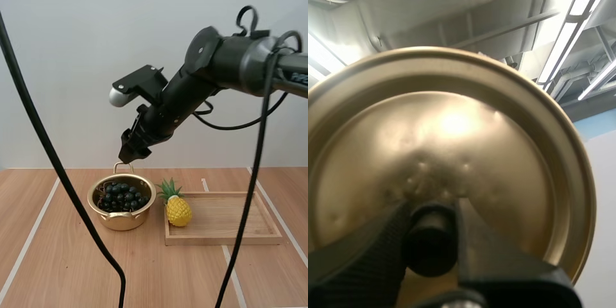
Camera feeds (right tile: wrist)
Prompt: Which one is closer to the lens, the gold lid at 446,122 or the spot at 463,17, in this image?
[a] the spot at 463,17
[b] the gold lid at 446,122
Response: b

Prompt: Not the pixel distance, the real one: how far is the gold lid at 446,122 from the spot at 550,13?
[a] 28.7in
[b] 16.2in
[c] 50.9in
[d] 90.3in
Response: d

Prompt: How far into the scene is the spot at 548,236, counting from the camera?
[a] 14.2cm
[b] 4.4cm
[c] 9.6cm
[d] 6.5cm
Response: a

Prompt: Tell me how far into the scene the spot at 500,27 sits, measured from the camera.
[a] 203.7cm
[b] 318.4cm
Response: a

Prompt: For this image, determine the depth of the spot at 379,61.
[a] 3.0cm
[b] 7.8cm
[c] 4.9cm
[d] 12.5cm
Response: d

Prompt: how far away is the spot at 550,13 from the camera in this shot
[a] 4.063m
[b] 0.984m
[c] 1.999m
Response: c

